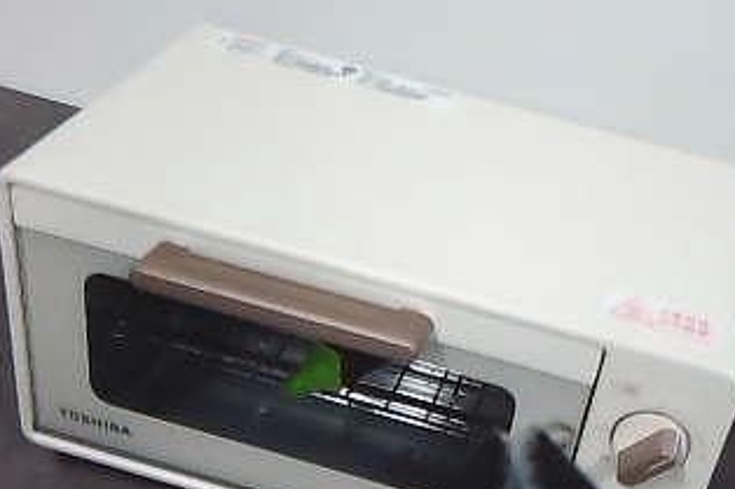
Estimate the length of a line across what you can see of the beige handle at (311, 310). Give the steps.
True size ≈ 13.0 cm
Opposite edges: (139, 263), (423, 341)
Size in the image = √((423 − 139)² + (341 − 263)²) = 295 px
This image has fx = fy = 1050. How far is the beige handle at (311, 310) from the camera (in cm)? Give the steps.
Depth = focal length × true size ÷ size in the image = 1050 × 13.0 ÷ 295 = 46.3 cm
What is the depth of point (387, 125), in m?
0.59
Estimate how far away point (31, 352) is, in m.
0.55
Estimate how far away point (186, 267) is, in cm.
47.1
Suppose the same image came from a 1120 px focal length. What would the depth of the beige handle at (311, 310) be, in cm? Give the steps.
Depth = focal length × true size ÷ size in the image = 1120 × 13.0 ÷ 295 = 49.4 cm
